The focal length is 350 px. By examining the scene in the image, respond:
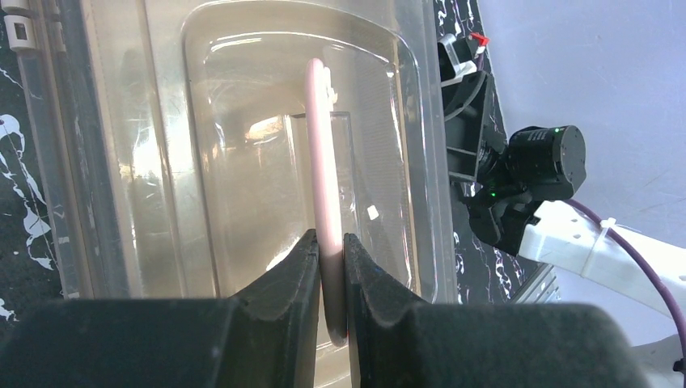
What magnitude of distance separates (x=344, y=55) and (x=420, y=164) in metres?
0.07

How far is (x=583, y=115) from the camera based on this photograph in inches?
23.88

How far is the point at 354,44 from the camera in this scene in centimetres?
17.2

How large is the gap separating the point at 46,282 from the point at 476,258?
0.58 m

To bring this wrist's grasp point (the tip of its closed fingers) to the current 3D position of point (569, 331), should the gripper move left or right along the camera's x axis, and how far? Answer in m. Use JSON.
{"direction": "right", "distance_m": 0.024}

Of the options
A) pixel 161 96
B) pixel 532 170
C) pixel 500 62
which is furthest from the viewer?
pixel 500 62

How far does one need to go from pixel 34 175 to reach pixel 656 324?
3.246 ft

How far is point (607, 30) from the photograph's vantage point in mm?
536

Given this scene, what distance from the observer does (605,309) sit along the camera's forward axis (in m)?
0.74

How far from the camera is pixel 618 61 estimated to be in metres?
0.54

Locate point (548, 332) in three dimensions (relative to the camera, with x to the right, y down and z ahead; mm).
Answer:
(19, 12, 32)

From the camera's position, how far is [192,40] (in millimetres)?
128

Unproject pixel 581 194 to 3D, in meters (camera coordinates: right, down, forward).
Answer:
(0.470, -0.006, 0.665)

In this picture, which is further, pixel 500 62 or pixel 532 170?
pixel 500 62

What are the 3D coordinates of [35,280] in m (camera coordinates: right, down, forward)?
(-0.233, 0.065, 0.267)

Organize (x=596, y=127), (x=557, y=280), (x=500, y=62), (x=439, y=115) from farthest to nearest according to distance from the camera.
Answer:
(x=557, y=280), (x=500, y=62), (x=596, y=127), (x=439, y=115)

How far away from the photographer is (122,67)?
0.11 metres

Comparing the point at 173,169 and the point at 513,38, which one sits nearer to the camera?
the point at 173,169

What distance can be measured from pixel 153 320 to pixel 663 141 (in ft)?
2.44

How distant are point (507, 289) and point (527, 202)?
14.28 inches

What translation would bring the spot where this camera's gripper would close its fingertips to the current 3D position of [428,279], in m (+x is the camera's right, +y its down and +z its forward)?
(0.058, 0.032, 0.063)

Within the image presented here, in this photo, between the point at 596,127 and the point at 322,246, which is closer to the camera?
the point at 322,246

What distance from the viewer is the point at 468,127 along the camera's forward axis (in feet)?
1.00

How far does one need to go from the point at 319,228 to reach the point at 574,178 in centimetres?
31.4

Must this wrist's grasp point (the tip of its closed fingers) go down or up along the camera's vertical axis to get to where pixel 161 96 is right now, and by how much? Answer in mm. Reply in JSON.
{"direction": "up", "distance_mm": 52}

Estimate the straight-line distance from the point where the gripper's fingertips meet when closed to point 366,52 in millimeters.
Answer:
97

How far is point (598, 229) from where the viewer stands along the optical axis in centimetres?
35.6
